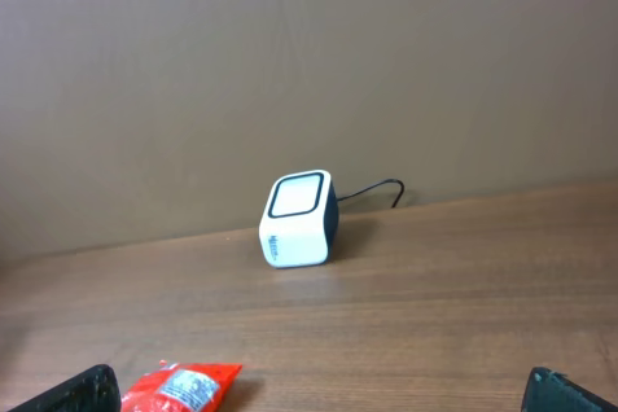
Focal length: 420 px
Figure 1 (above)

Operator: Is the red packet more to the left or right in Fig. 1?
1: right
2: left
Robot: 2
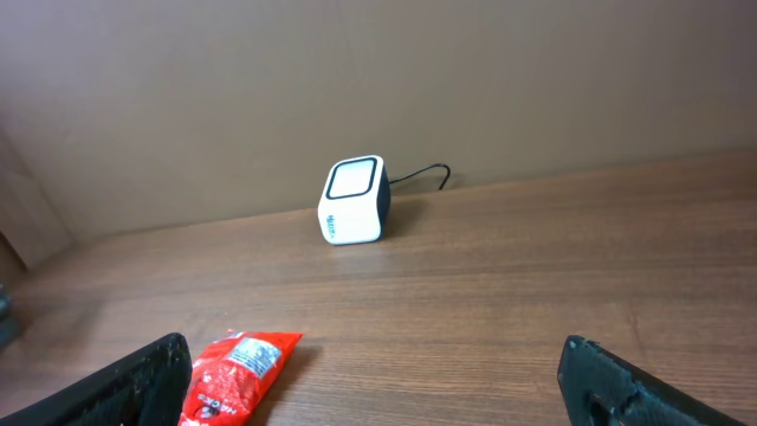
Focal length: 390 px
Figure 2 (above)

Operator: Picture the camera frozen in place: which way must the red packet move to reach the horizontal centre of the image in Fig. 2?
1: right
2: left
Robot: 1
